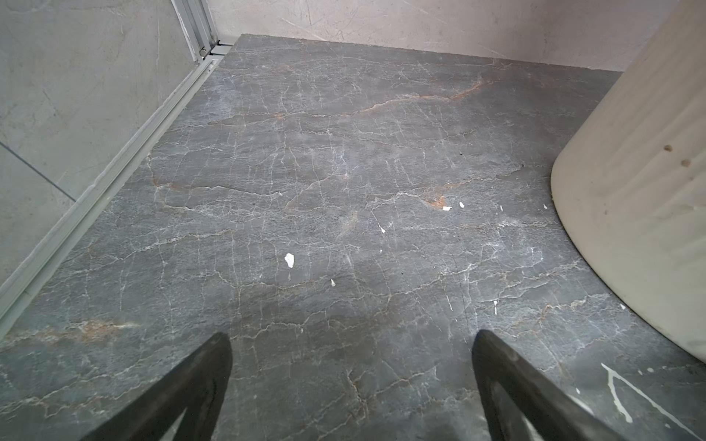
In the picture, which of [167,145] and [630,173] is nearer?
[630,173]

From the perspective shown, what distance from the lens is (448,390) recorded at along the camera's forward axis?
0.443 feet

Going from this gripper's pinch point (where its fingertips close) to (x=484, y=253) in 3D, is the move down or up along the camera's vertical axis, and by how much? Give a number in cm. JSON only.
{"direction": "up", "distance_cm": 2.0}

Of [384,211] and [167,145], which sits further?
[167,145]

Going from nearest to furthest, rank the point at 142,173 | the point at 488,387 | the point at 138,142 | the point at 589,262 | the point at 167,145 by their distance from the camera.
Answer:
the point at 488,387 → the point at 589,262 → the point at 142,173 → the point at 167,145 → the point at 138,142

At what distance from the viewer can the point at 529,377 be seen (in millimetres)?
69

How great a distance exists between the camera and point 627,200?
15.3 cm

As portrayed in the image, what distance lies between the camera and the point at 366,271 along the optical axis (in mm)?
170

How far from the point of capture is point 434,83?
31.3 cm

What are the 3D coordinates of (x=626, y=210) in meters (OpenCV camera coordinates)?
(0.172, 0.001, 0.155)

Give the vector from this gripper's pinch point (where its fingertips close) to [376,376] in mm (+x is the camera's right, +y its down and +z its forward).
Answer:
(14, 36, 43)

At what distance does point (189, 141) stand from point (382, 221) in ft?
0.634

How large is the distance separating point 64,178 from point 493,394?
0.362 m

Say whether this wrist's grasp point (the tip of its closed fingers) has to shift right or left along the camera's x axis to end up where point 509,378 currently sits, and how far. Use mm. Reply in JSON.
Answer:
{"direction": "right", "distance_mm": 48}

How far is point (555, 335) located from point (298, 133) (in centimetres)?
24.9

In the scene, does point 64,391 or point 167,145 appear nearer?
point 64,391

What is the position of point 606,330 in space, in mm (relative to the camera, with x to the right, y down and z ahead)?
(161, 72, 157)

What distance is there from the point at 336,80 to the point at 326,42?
0.332ft

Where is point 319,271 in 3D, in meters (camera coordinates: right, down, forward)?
(-0.022, 0.040, 0.169)

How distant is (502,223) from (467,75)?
0.222m

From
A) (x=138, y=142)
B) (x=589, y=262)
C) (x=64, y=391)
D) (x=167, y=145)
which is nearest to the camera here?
(x=64, y=391)

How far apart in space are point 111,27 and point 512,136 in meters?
0.438

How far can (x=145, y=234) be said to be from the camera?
177 mm

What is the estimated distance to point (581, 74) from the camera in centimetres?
34.7

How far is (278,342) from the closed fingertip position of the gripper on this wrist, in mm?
69

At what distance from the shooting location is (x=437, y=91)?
11.94 inches

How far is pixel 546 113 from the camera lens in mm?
290
